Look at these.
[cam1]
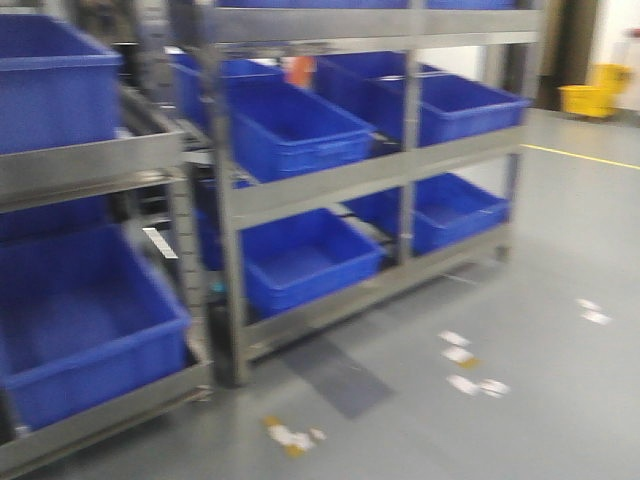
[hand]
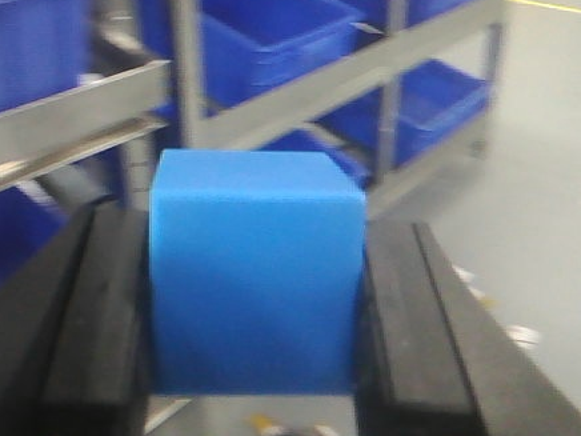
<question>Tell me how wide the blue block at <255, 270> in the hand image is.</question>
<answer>about 3.2 centimetres</answer>
